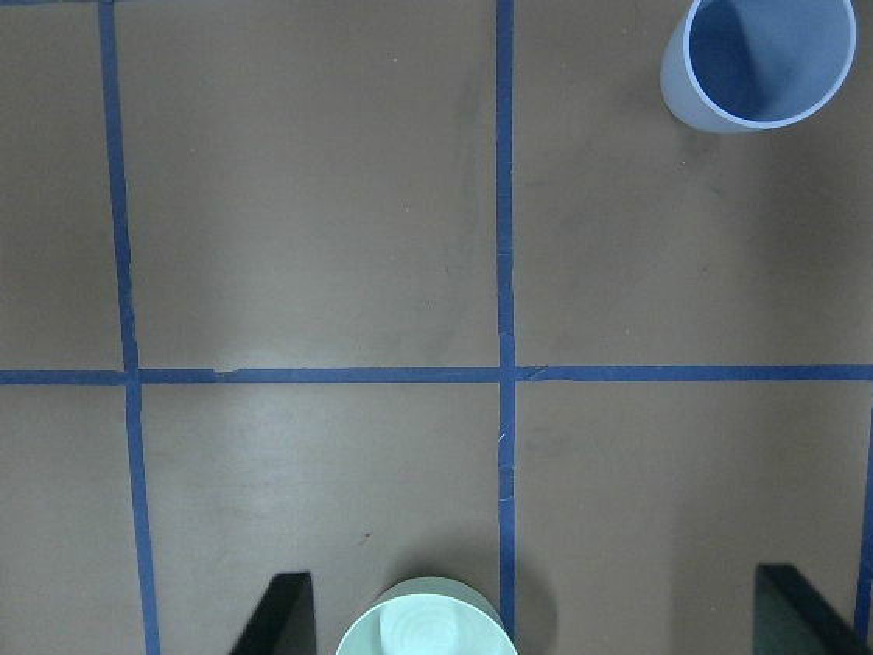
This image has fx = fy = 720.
Q1. fingertips to the cup at (761, 47), forward component along the tool axis only?
A1. 0.275 m

Q2. Does the cup at (761, 47) appear on the right-hand side relative to the gripper? Reply YES or NO.
A2. YES

Q3. In the eye-in-hand camera, how far vertically is the cup at (761, 47) from the gripper's approach line?
A3. 0.186 m up

